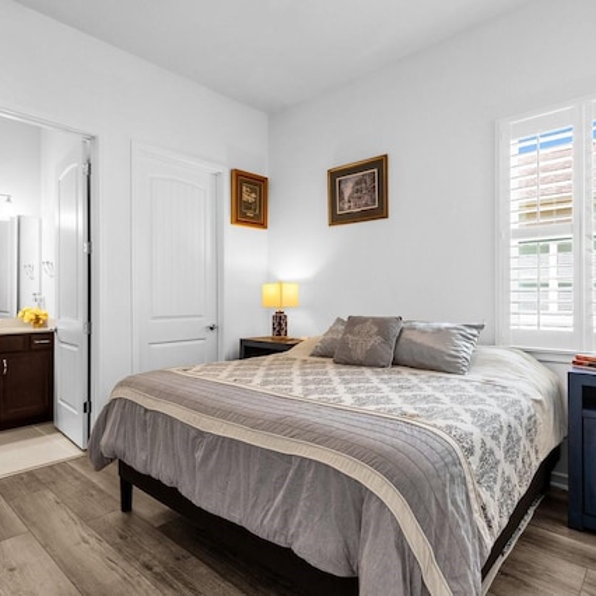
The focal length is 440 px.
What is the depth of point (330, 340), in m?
3.029
